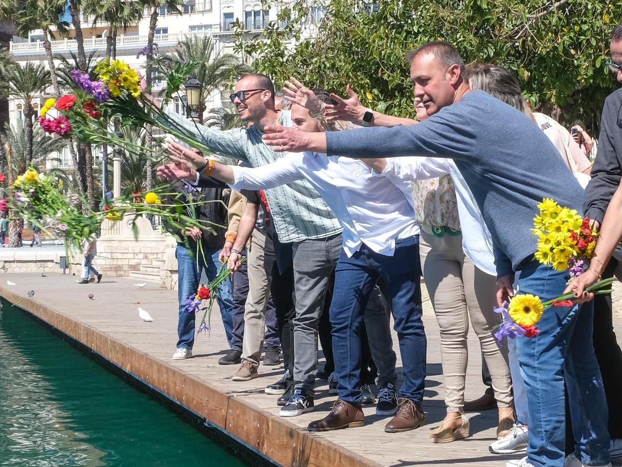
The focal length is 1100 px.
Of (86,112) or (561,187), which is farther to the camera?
(86,112)

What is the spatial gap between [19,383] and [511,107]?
28.5ft

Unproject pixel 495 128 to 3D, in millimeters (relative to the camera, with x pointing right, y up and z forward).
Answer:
(734, 418, 4393)

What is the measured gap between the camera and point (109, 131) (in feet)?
18.1

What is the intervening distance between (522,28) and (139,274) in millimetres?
15842

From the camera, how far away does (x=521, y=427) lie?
548 cm

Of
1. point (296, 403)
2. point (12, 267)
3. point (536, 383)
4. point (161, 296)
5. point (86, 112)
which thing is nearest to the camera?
point (536, 383)

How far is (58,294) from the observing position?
19744 millimetres

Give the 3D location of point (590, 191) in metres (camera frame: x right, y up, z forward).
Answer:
(1.21, 0.18, 4.76)

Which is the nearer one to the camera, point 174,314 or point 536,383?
point 536,383

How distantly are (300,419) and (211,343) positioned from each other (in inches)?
185

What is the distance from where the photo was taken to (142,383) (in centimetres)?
1079

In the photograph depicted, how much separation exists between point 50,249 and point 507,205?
1485 inches

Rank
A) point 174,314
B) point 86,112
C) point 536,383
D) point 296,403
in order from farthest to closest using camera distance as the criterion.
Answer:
1. point 174,314
2. point 296,403
3. point 86,112
4. point 536,383

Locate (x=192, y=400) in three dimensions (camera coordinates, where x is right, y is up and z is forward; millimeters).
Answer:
(-898, -1264, 8271)

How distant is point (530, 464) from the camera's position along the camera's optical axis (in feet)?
15.0

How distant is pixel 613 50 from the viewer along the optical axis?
4.37 m

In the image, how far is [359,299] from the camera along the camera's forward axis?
6211mm

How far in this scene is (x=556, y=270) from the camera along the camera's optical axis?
4.41 metres

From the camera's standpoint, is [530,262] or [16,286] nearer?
[530,262]

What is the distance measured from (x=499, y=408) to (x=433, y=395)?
5.16 ft

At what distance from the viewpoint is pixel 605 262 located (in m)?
4.24

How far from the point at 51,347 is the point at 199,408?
750cm
